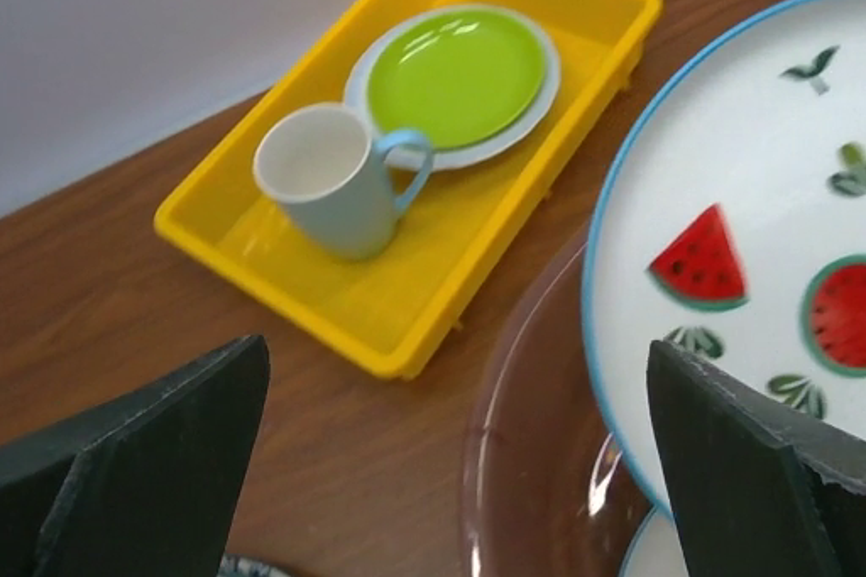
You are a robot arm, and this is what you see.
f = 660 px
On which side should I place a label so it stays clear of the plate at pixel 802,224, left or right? left
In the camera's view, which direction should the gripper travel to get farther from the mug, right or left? right
